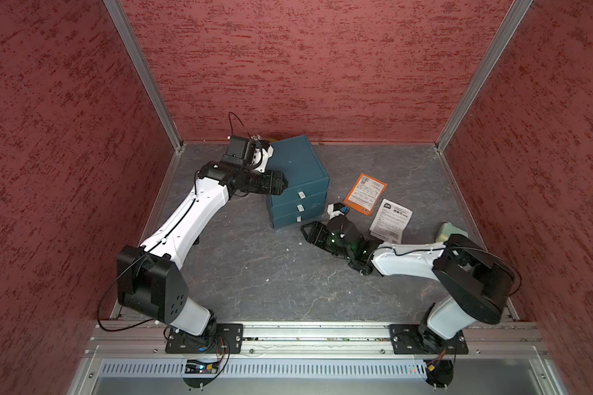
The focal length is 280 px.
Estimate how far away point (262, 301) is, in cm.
82.0
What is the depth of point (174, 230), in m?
0.470
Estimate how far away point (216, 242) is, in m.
0.941
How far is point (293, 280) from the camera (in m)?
0.859
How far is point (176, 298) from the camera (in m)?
0.453
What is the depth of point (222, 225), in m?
0.980
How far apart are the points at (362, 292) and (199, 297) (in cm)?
49.2
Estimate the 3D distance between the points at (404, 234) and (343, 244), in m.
0.367
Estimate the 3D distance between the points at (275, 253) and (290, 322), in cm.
21.2
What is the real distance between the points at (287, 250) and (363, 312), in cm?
29.1
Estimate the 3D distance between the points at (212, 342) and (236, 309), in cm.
12.4
